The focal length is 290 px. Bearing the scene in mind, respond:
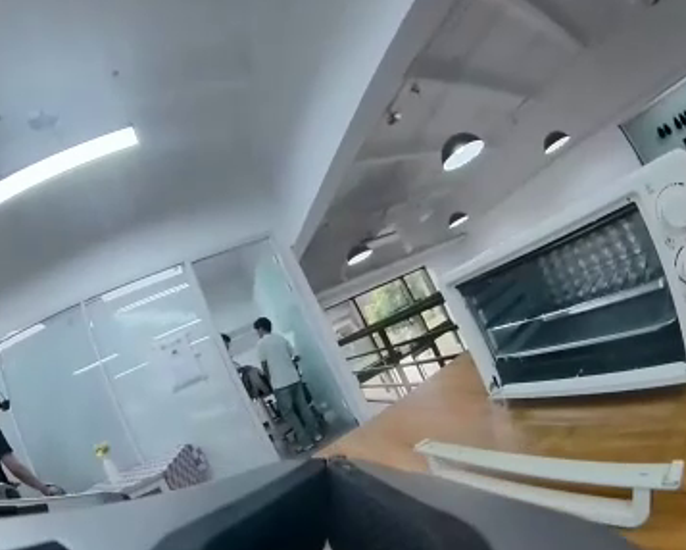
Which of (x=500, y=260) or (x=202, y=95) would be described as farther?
(x=202, y=95)

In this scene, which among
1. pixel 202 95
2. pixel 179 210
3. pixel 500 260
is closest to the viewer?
pixel 500 260

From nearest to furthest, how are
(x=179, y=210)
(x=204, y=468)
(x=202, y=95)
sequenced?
(x=204, y=468), (x=202, y=95), (x=179, y=210)

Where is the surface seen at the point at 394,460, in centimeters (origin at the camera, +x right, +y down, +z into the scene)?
(10.3, 34.9, 47.9)

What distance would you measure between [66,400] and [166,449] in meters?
1.084

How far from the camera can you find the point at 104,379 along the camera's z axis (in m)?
2.063

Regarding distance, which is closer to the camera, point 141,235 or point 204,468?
point 204,468

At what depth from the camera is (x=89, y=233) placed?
2442 mm

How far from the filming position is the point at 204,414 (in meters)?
2.288

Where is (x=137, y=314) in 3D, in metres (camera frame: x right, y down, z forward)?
(-1.969, 0.331, 2.388)

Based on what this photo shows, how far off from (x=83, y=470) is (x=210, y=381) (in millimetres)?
1519

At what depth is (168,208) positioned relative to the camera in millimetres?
2842

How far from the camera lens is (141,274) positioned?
250.7cm

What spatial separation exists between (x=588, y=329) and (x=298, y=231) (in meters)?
2.809

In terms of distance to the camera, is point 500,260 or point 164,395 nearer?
point 500,260

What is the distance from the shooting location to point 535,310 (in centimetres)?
40.4

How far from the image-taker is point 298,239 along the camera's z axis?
3.134 m

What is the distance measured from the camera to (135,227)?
2.645 m

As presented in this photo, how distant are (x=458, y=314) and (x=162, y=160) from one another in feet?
10.867

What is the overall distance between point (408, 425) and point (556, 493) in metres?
0.406

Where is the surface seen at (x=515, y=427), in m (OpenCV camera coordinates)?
(0.286, 0.240, 0.394)

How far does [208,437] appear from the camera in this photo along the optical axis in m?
2.219

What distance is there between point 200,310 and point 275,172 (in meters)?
1.609
